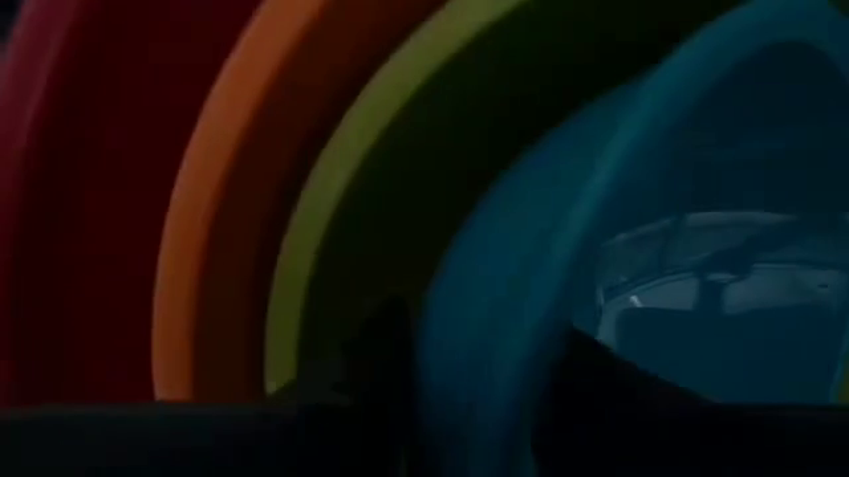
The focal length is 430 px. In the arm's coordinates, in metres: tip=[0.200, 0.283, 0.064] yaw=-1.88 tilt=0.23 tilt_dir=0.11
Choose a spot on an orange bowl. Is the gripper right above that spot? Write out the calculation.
Orange bowl: pixel (199, 227)
Going straight down, the gripper lands at: (467, 317)
Gap right in the picture ≈ -0.050 m
Gap up in the picture ≈ 0.026 m
Picture right, in the arm's axes = (cos(yaw), sin(yaw)) = (cos(-1.88), sin(-1.88)) = (-0.304, -0.953)
Picture up, in the arm's axes = (-sin(yaw), cos(yaw)) = (0.953, -0.304)
Move = gap right × picture right + gap up × picture up = -0.050 × (-0.304, -0.953) + 0.026 × (0.953, -0.304) = (0.040, 0.040) m
Target = tip + move = (0.200, 0.283) + (0.040, 0.040) = (0.240, 0.323) m
Distance to move = √(0.040² + 0.040²) = 0.057 m
Lined up (within 0.02 m)? 0.057 ≥ 0.02, so no
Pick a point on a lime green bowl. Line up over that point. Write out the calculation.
Lime green bowl: pixel (325, 211)
Going straight down, the gripper lands at: (467, 317)
Gap right in the picture ≈ -0.029 m
Gap up in the picture ≈ 0.029 m
Picture right, in the arm's axes = (cos(yaw), sin(yaw)) = (cos(-1.88), sin(-1.88)) = (-0.304, -0.953)
Picture up, in the arm's axes = (-sin(yaw), cos(yaw)) = (0.953, -0.304)
Move = gap right × picture right + gap up × picture up = -0.029 × (-0.304, -0.953) + 0.029 × (0.953, -0.304) = (0.036, 0.019) m
Target = tip + move = (0.200, 0.283) + (0.036, 0.019) = (0.236, 0.302) m
Distance to move = √(0.036² + 0.019²) = 0.041 m
Lined up before the move (within 0.02 m)? 0.041 ≥ 0.02, so no
